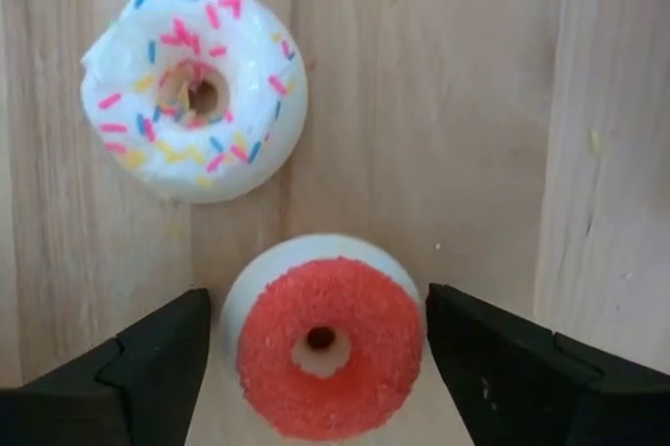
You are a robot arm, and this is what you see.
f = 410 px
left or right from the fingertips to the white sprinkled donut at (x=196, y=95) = left
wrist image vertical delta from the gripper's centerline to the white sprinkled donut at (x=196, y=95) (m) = up 0.052
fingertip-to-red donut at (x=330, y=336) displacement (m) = right 0.002 / down 0.001 / back 0.017
